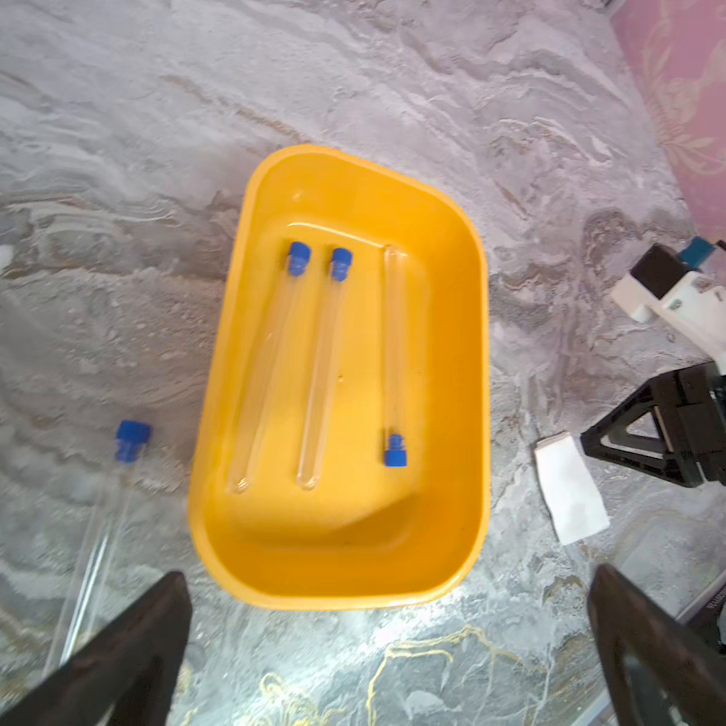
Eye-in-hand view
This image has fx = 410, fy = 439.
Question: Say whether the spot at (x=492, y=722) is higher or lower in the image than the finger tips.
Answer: Lower.

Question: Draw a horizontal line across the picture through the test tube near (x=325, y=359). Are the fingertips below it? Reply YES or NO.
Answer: YES.

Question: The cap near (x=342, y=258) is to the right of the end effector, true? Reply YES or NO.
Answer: NO.

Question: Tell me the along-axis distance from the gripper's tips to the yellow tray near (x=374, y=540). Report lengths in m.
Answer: 0.127 m.

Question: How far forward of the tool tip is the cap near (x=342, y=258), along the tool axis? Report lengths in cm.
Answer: 23.4 cm.

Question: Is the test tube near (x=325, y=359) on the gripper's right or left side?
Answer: Left.

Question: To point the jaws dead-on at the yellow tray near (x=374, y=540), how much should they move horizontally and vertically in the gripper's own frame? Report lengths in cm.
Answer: 1.1 cm left, 13.6 cm down.

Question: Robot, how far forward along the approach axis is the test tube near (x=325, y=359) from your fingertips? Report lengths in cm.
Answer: 19.2 cm.

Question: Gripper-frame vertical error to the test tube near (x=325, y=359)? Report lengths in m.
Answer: 0.042 m down.

